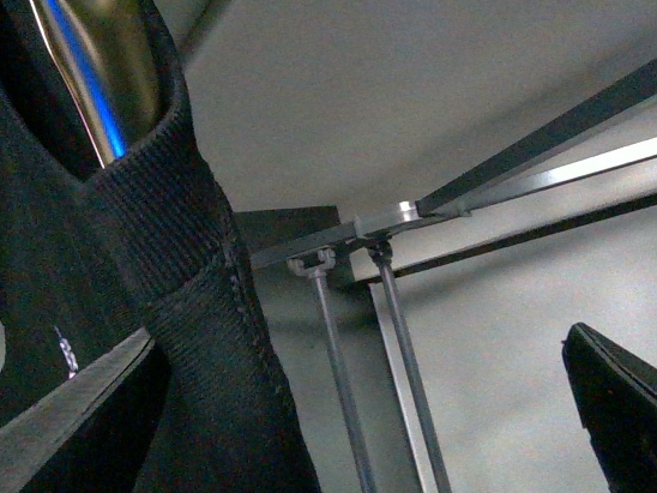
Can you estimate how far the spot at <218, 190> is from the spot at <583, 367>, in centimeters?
7.9
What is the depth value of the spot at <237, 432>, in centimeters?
8.0
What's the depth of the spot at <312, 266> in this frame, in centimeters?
87.7
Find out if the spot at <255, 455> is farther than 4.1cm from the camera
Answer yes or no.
yes
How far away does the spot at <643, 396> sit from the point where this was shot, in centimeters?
7.9
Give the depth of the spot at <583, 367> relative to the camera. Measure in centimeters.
9.6
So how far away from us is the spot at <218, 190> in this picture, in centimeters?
8.1
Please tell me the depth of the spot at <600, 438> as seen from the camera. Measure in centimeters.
9.0
